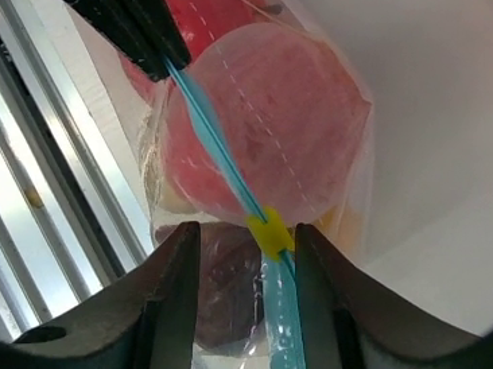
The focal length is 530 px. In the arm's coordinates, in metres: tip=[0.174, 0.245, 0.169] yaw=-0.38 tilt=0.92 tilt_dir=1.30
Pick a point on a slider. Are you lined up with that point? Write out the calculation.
Slider: at (274, 230)
Spot straight below the gripper: (249, 232)
Error right in the picture ≈ 0.007 m
Error up in the picture ≈ 0.001 m
Picture right, in the arm's axes = (cos(yaw), sin(yaw)) = (cos(-0.38), sin(-0.38)) = (0.929, -0.371)
Picture up, in the arm's axes = (-sin(yaw), cos(yaw)) = (0.371, 0.929)
Move = error right × picture right + error up × picture up = 0.007 × (0.929, -0.371) + 0.001 × (0.371, 0.929) = (0.007, -0.002) m
Goal = tip + move = (0.174, 0.245) + (0.007, -0.002) = (0.181, 0.243) m
Distance to move = √(0.007² + (-0.002)²) = 0.007 m
Lined up (within 0.02 m)? 0.007 < 0.02, so yes
